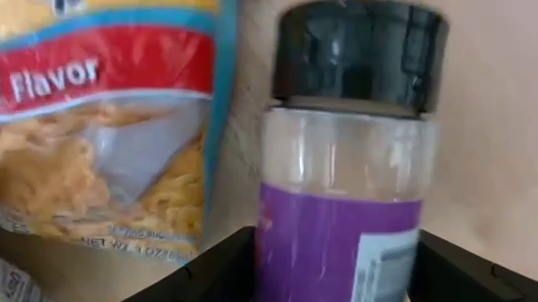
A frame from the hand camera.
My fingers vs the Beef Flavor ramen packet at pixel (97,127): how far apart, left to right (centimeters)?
left: 6
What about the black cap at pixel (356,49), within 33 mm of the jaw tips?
No
